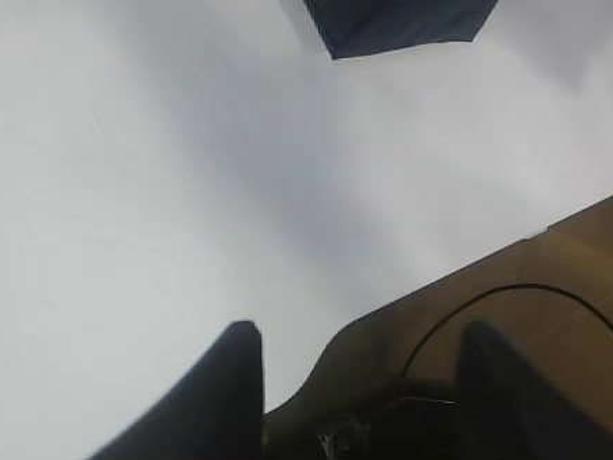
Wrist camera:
- The spot at pixel (501, 295) — depth?
a: 22.1 inches
b: 14.7 inches
c: 33.2 inches
d: 49.8 inches
- d: 49.8 inches
- What's the camera's distance to the spot at pixel (110, 249)?
a: 17.3 inches
b: 29.2 inches
c: 10.2 inches
d: 49.4 inches
- a: 17.3 inches
- How far does the camera sit from the spot at pixel (363, 285)?
a: 9.3 inches
b: 18.5 inches
- b: 18.5 inches
